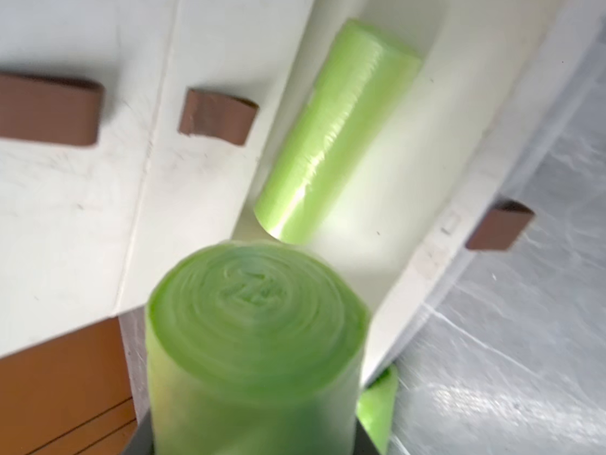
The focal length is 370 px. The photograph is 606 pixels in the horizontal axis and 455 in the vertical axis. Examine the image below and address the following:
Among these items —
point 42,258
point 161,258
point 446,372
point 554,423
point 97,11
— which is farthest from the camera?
point 446,372

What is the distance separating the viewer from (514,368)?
0.23 metres

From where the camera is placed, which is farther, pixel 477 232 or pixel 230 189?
pixel 230 189

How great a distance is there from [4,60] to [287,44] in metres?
0.13

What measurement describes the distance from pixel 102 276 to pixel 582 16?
215 millimetres

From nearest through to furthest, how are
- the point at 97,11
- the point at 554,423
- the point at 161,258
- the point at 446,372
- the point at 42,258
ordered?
1. the point at 97,11
2. the point at 42,258
3. the point at 161,258
4. the point at 554,423
5. the point at 446,372

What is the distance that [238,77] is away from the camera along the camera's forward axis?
0.17 metres

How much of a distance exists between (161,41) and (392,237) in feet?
0.61

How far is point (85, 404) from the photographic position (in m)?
0.56

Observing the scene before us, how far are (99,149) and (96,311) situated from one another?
3.77 inches

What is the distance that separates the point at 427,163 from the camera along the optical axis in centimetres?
24.0

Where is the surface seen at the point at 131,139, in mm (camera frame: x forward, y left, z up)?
(144, 73, 35)

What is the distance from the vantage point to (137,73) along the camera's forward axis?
13.1 centimetres

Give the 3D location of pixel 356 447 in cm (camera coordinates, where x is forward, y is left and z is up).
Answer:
(7.8, -1.0, -4.1)

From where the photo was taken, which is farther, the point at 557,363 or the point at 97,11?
the point at 557,363

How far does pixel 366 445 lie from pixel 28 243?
0.463 feet

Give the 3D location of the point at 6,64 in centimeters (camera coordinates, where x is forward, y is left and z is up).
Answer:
(9.8, 9.1, 4.7)

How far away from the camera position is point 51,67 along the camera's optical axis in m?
0.11

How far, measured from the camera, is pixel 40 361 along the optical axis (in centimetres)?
50.8

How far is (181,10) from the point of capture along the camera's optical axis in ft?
0.43

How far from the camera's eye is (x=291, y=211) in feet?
0.81

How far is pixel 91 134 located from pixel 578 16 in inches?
6.49

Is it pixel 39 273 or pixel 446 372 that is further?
pixel 446 372
